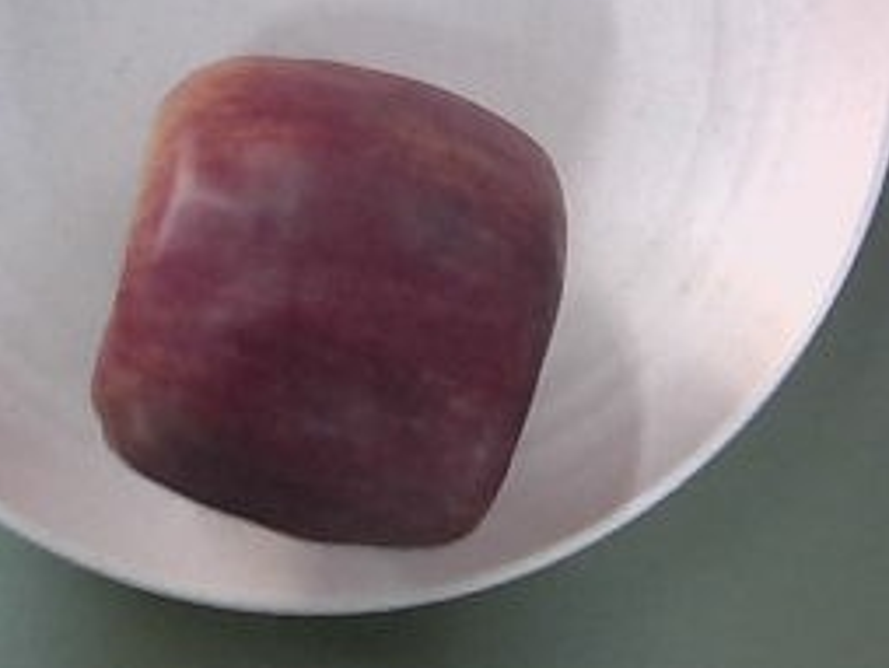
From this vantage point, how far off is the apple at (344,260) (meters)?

0.228 meters

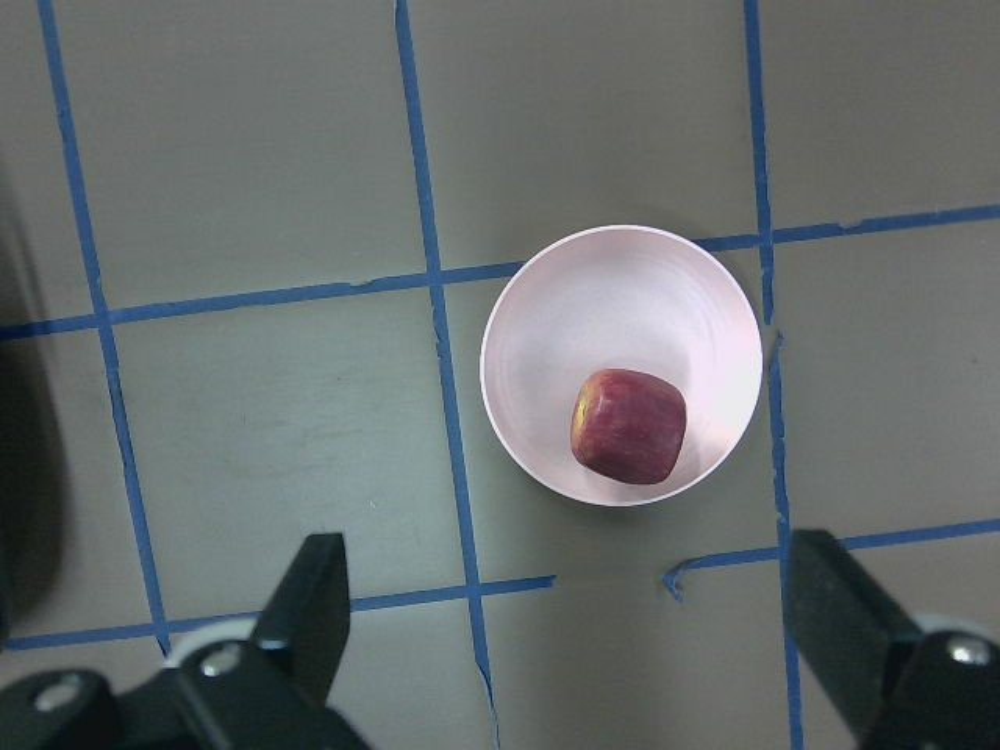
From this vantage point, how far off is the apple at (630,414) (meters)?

0.458 meters

